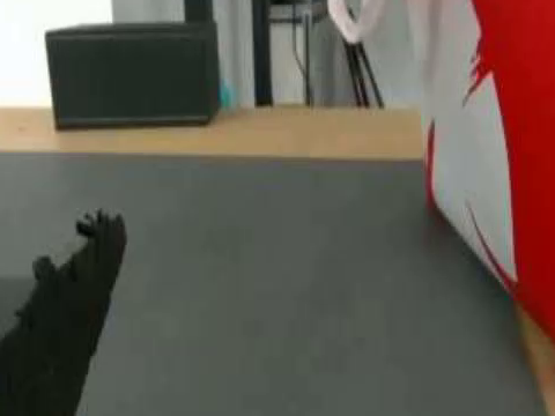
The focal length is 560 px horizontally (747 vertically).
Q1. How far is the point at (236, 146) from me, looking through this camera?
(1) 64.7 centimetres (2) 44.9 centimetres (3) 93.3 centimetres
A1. 1

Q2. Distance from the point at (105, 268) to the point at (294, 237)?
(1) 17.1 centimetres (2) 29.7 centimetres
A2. 2

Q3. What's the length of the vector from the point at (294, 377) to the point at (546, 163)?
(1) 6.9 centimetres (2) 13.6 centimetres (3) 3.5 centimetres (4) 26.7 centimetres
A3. 2

